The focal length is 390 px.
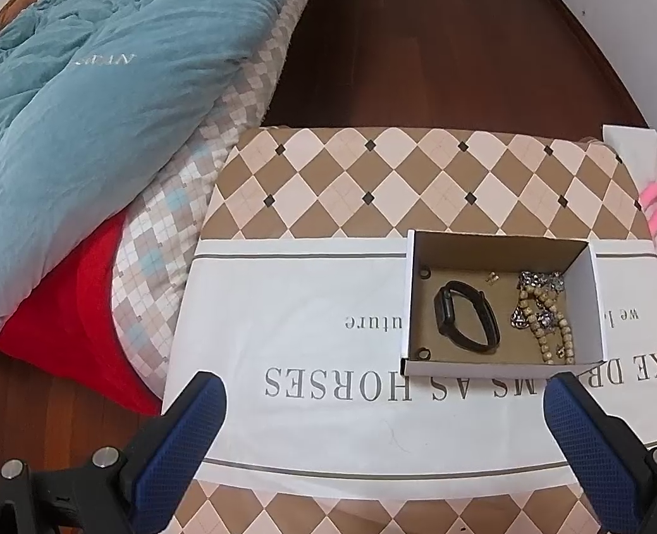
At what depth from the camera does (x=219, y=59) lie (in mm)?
477

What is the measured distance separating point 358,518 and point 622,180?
0.52 m

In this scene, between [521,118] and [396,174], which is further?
[521,118]

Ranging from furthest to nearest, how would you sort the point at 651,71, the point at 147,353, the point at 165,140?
the point at 651,71, the point at 165,140, the point at 147,353

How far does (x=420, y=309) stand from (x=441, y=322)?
34 millimetres

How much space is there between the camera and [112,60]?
1.311ft

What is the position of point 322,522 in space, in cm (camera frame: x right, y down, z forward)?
(-1.4, 23.6, 30.4)

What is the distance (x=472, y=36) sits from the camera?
1293 millimetres

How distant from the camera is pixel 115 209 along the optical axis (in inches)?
16.63

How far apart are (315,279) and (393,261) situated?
86mm

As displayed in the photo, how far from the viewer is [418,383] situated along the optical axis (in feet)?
1.15

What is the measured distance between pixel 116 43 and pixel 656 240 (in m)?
1.03

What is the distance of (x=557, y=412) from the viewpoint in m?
0.09

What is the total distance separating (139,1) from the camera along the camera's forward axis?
2.298ft

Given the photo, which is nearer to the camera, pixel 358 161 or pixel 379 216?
pixel 379 216

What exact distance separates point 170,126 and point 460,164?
0.37m

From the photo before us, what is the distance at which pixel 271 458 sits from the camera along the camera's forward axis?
0.34 m

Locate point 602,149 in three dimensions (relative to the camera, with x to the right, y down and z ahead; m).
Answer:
(0.387, -0.171, 0.436)

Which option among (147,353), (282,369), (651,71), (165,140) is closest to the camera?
(282,369)

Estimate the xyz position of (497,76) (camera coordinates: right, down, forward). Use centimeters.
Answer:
(58.3, -68.1, 116.6)

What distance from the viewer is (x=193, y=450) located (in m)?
0.09

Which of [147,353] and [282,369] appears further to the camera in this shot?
[147,353]

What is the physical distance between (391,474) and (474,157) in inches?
15.04
